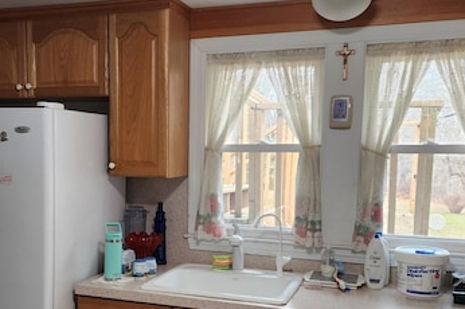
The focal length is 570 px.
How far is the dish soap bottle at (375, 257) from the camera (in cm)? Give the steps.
Edge pixels: (377, 232), (377, 289)
Real size ≈ 24.3 cm
Size in the image = 289 − 232 = 57 px
Depth = focal length × real size ÷ size in the image = 570 × 24.3 ÷ 57 = 243.0 cm
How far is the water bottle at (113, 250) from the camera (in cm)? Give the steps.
Edge pixels: (113, 221), (113, 280)
Real size ≈ 25.9 cm
Size in the image = 280 − 221 = 59 px
Depth = focal length × real size ÷ size in the image = 570 × 25.9 ÷ 59 = 250.2 cm
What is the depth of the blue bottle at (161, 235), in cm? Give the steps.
Edge pixels: (159, 201), (160, 265)
Real size ≈ 32.6 cm
Size in the image = √((160 − 159)² + (265 − 201)²) = 64 px
Depth = focal length × real size ÷ size in the image = 570 × 32.6 ÷ 64 = 290.3 cm
